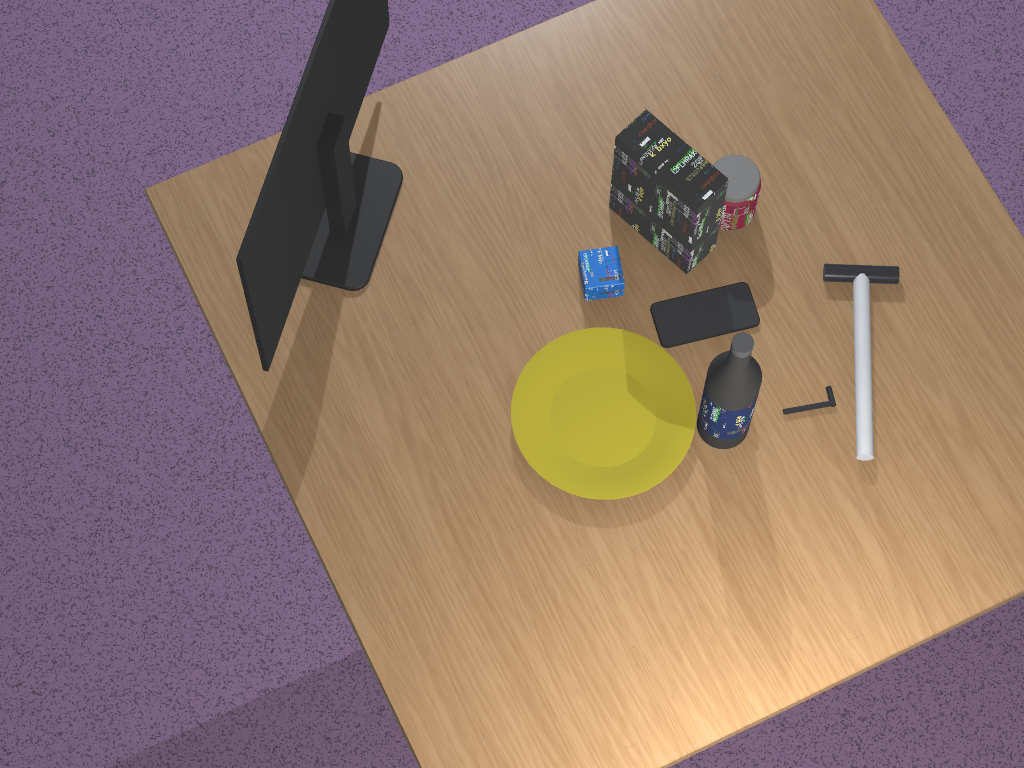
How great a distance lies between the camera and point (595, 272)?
11.177ft

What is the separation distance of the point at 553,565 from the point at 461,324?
0.396 metres

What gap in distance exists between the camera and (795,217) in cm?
349.3

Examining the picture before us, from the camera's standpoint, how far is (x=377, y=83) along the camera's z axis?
4.418m

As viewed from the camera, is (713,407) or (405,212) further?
(405,212)

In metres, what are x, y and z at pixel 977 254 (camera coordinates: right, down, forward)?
(0.698, -0.194, 3.471)

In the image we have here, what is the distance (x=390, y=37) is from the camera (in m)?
4.457

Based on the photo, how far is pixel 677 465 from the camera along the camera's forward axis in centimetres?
331.5

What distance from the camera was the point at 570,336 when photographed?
3392mm

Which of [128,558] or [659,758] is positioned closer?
[659,758]

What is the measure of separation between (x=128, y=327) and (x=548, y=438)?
3.831 feet

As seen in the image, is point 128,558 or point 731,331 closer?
point 731,331

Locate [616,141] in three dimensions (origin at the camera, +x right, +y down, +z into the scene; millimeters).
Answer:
(149, -346, 3301)

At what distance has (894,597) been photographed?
3.265 meters

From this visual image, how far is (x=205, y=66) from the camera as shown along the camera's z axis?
4430mm

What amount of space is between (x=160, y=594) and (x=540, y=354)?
1.007 m

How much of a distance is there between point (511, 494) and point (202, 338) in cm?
108.2
